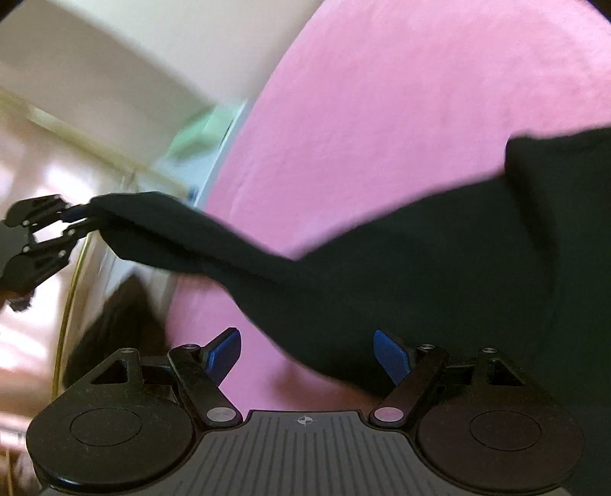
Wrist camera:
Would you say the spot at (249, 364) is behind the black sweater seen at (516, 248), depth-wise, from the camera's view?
yep
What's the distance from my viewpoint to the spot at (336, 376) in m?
roughly 0.168 m
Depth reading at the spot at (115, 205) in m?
roughly 0.257 m
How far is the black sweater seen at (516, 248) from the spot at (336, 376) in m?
roughly 0.142 m
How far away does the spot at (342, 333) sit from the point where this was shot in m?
roughly 0.170 m
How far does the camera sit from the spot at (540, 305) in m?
roughly 0.119 m
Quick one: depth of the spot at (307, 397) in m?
roughly 0.193 m
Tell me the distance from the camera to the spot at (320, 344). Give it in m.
roughly 0.175 m
